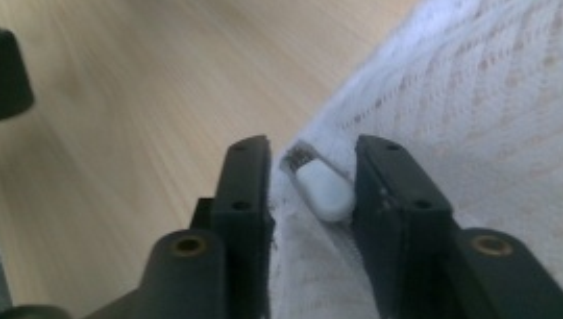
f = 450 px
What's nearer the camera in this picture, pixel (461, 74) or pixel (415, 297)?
Pixel (415, 297)
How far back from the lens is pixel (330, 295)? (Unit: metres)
0.112 m
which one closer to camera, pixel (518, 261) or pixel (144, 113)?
Pixel (518, 261)
